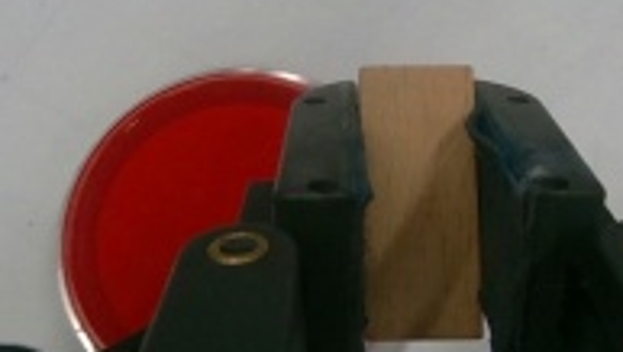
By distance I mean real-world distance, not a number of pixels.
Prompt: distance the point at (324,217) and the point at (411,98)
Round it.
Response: Around 3 cm, point to point.

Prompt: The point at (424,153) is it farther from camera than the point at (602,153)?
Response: No

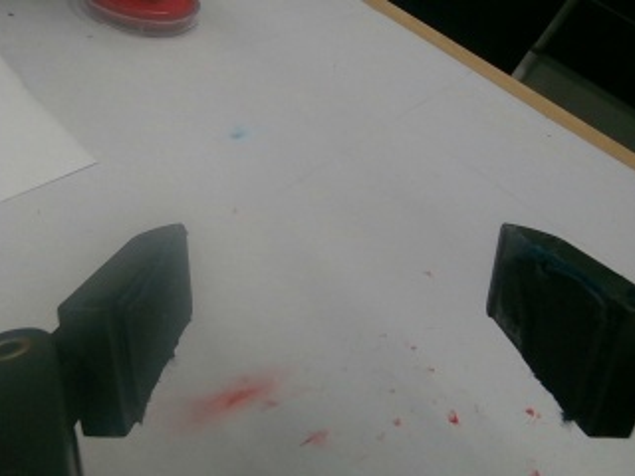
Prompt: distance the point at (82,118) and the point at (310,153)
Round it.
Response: Around 12 cm, point to point.

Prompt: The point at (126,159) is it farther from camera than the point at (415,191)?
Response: No

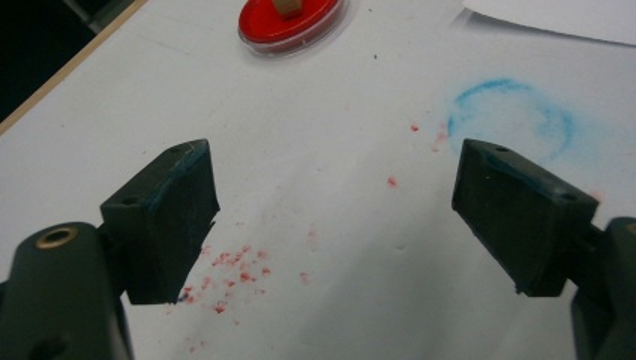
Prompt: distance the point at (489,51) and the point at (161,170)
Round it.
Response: Around 16 cm, point to point.

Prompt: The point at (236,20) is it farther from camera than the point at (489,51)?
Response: Yes

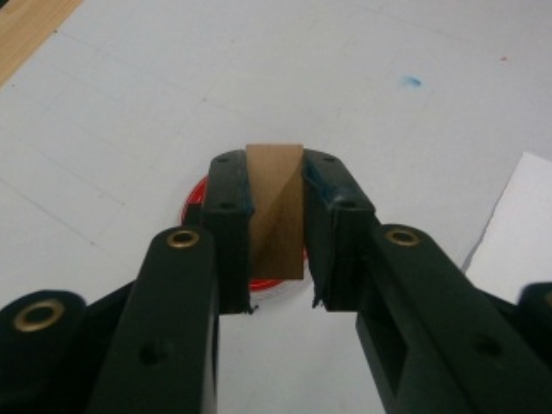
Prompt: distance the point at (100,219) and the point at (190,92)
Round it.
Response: Around 11 cm, point to point.

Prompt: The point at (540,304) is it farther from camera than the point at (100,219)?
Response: No

